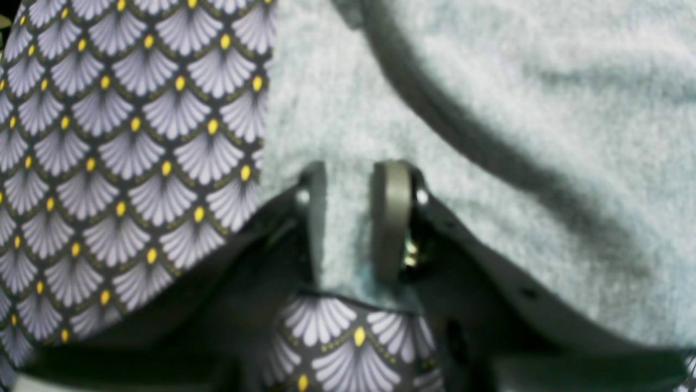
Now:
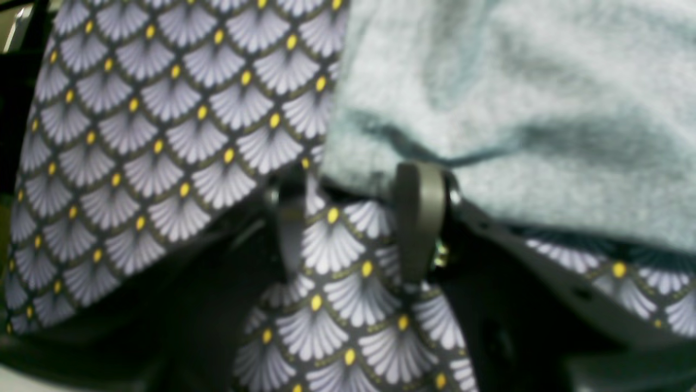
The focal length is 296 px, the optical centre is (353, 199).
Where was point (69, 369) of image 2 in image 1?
on the gripper
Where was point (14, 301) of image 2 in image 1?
out of view
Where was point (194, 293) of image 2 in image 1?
on the gripper
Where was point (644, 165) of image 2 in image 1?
[600, 245]
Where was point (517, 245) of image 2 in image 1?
on the gripper
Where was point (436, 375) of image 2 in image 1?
out of view
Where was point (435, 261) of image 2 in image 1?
on the gripper
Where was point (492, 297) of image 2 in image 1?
on the gripper
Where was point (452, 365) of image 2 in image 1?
out of view
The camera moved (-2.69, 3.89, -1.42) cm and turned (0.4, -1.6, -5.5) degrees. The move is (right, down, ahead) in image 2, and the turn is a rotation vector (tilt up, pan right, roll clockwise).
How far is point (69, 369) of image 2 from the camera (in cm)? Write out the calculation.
Same point in image 1: it moves with the camera, so can't triangulate
Depth: about 4.1 cm
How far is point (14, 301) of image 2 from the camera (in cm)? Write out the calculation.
Same point in image 1: out of view, so can't triangulate
Depth: about 15.6 cm
